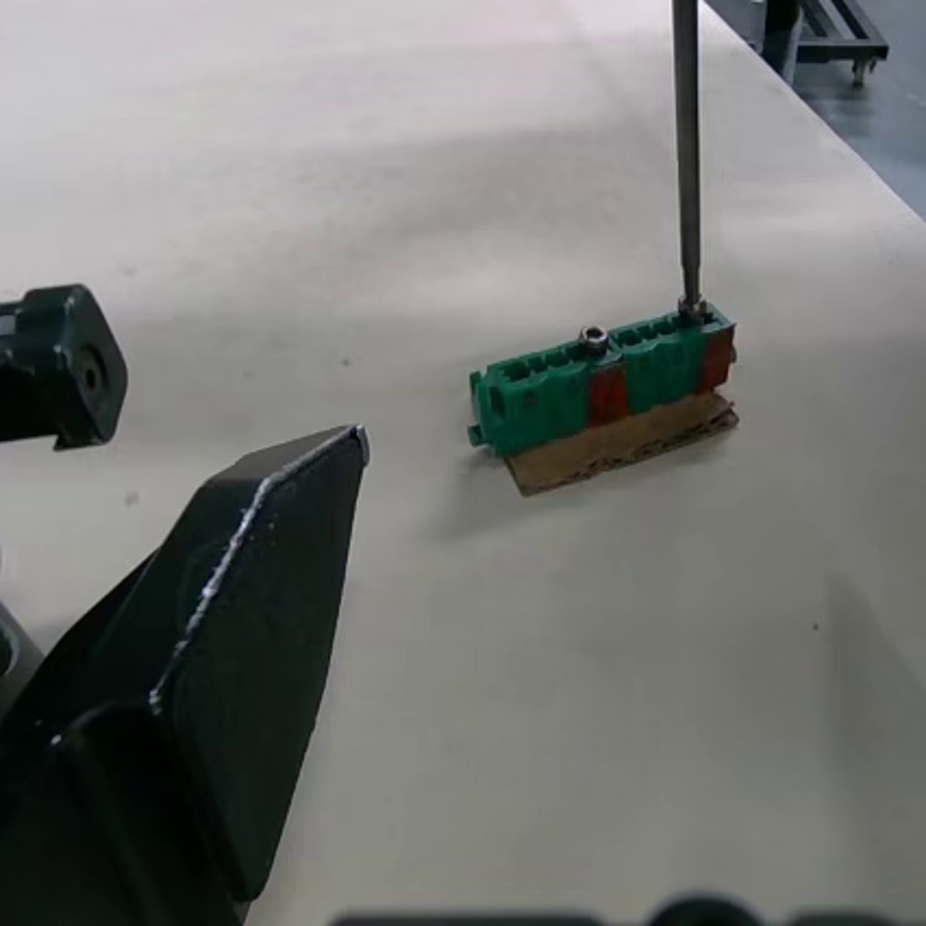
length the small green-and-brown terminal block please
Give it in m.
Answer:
About 0.048 metres
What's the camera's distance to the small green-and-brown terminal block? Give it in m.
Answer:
About 0.141 metres
